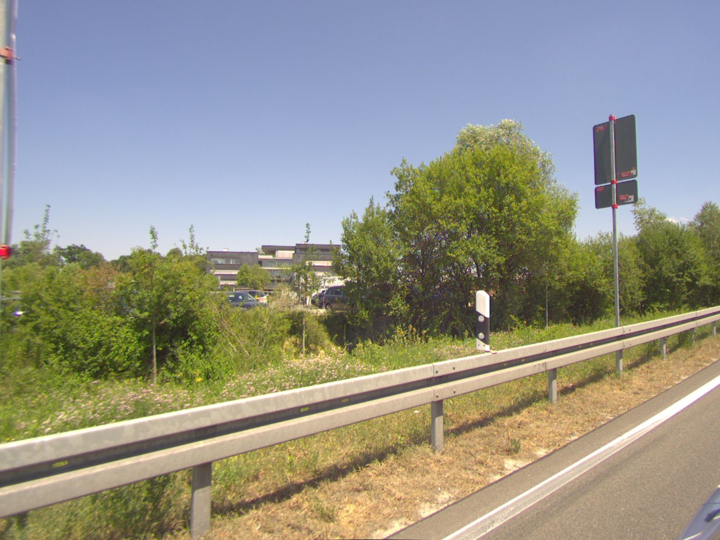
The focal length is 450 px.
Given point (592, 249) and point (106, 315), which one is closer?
point (106, 315)

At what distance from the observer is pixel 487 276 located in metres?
21.7

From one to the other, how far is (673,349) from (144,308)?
12826mm

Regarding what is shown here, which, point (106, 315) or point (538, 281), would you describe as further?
point (538, 281)

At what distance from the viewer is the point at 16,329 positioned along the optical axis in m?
11.9

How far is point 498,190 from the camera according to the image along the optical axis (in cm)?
1957

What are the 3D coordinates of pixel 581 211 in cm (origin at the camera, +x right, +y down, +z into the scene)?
(1112, -282, 2201)

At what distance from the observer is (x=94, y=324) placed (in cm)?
1210

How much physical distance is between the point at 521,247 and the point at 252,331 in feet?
44.3

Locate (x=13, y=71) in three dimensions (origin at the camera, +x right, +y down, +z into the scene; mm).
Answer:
(-1611, -892, 2124)

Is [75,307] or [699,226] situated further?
[699,226]

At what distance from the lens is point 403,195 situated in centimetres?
1887

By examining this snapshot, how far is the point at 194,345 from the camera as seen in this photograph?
45.3ft

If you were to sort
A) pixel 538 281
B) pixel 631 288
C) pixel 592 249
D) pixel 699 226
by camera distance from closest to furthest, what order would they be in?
pixel 538 281 < pixel 592 249 < pixel 631 288 < pixel 699 226

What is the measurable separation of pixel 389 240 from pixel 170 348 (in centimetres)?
881

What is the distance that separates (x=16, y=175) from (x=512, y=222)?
18956 mm

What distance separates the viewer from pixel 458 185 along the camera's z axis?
18.2 metres

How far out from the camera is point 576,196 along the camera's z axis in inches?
894

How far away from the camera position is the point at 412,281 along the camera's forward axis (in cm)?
1986

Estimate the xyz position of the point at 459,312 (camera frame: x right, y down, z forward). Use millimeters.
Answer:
(4789, 1982, 21289)

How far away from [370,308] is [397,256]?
232cm

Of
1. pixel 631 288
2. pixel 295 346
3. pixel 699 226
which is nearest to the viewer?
pixel 295 346

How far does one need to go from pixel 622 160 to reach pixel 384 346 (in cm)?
1361
